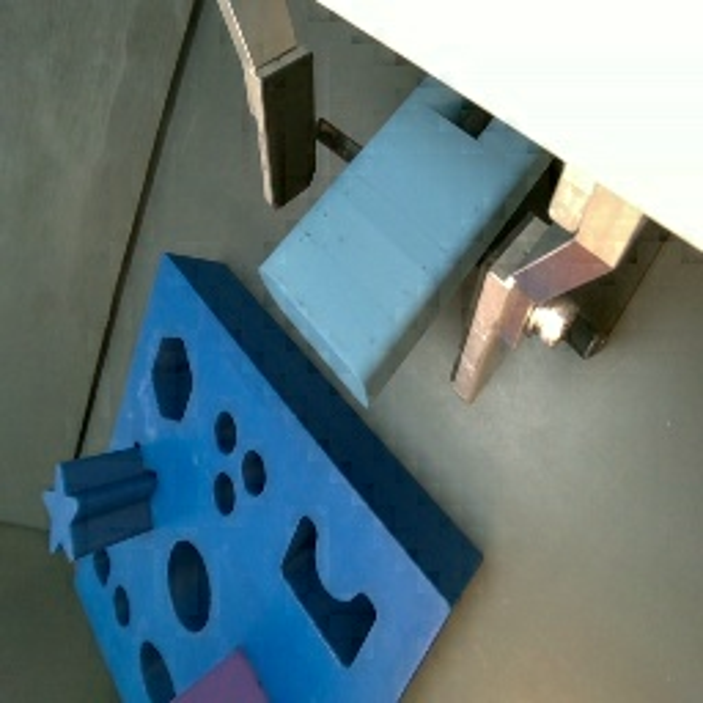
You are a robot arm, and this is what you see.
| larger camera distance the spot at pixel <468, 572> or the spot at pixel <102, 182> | the spot at pixel <102, 182> |
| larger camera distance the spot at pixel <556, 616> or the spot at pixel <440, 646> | the spot at pixel <440, 646> |
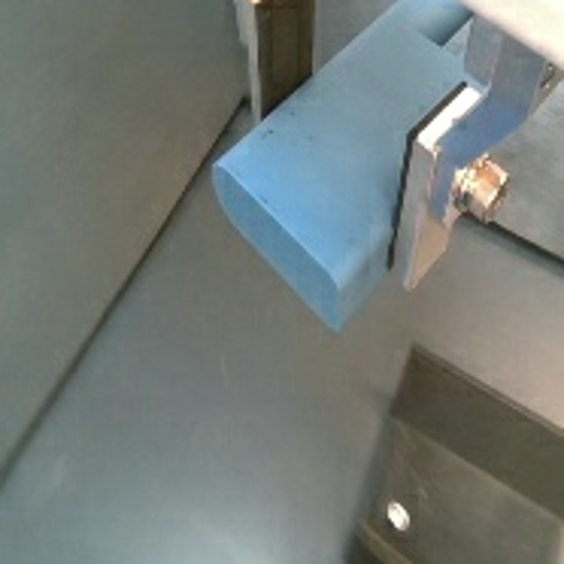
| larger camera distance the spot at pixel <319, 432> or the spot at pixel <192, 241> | the spot at pixel <192, 241> |
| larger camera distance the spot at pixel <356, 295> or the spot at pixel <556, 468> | the spot at pixel <556, 468> |
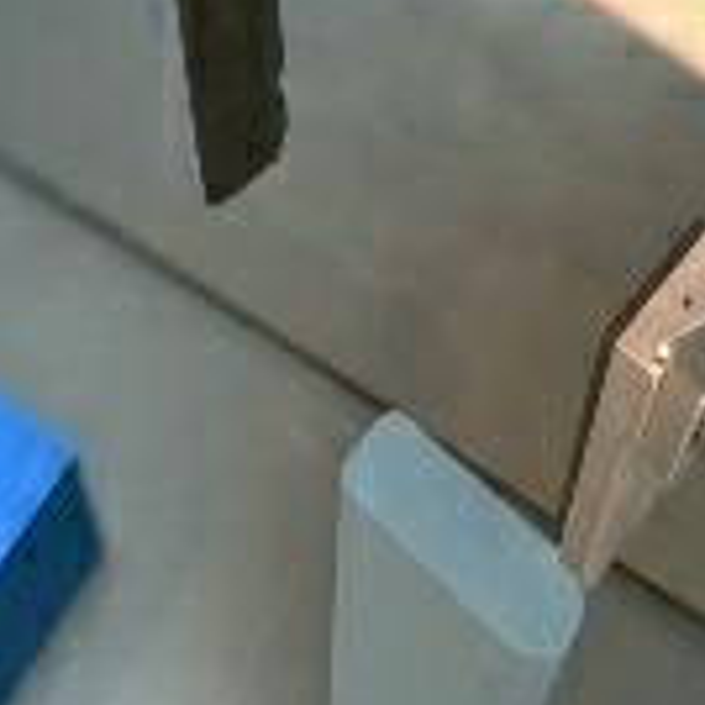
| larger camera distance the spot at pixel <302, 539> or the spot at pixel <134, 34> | the spot at pixel <134, 34> |
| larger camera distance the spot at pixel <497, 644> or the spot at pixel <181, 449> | the spot at pixel <181, 449> |
